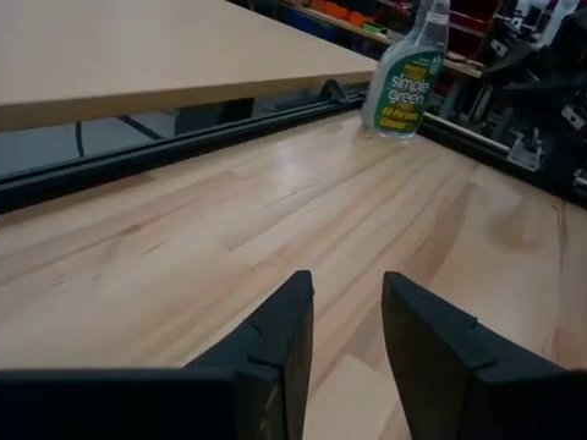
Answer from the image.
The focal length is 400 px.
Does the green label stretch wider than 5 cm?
Yes
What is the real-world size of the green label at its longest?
12.6 cm
